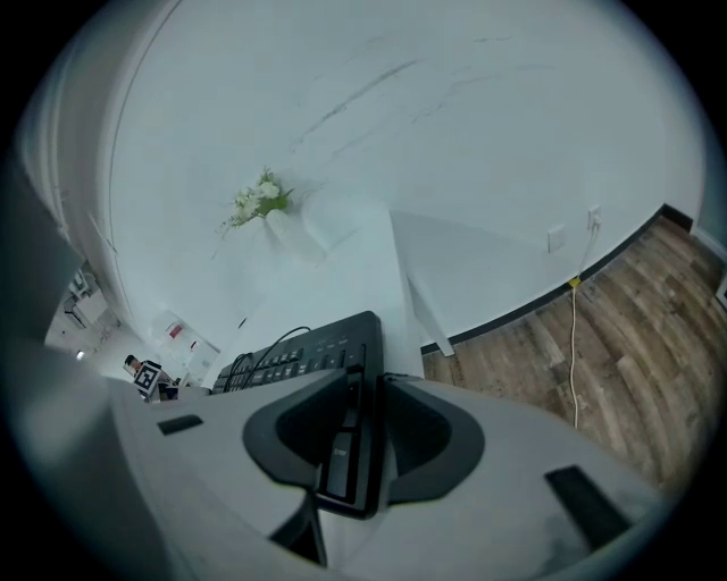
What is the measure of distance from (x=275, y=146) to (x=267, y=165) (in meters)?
0.060

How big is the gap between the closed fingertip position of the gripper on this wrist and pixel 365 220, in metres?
0.467

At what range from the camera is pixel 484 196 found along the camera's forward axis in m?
0.403

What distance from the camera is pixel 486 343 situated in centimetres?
78.5

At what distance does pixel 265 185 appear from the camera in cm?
37.7

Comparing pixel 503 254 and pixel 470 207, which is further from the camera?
pixel 503 254

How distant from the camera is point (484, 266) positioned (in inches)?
20.89

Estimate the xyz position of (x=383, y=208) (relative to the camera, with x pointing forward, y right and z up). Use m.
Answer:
(0.468, 0.058, 0.233)

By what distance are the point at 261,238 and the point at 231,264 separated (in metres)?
0.247

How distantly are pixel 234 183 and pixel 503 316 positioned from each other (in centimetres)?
126.8

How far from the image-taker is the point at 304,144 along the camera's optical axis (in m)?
0.377

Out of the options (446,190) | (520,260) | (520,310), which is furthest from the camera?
(520,310)

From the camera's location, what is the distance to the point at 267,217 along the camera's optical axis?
0.418m

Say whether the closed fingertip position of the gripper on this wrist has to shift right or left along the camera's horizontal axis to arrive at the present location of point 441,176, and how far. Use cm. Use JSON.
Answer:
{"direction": "right", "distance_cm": 21.8}

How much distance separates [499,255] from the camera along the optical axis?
49.9 cm

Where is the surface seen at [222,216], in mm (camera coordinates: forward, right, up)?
(517, -540, 278)

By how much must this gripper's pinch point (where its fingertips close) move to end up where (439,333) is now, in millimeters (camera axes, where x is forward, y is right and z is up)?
(659, 367, -159)

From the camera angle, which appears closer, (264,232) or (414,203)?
(414,203)

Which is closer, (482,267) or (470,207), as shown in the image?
(470,207)

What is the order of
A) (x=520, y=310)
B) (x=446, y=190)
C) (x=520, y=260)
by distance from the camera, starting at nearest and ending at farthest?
(x=446, y=190) < (x=520, y=260) < (x=520, y=310)

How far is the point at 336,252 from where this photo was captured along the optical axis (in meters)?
0.482

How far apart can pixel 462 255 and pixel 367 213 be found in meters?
0.342

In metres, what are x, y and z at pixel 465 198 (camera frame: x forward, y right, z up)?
(0.416, 0.291, 0.260)

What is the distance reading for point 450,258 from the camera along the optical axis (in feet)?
1.750

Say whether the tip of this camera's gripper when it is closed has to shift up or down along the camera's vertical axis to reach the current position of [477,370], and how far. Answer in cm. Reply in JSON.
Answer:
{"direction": "down", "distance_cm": 36.4}

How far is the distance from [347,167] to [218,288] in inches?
34.54

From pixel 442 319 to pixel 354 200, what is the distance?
58.8 cm
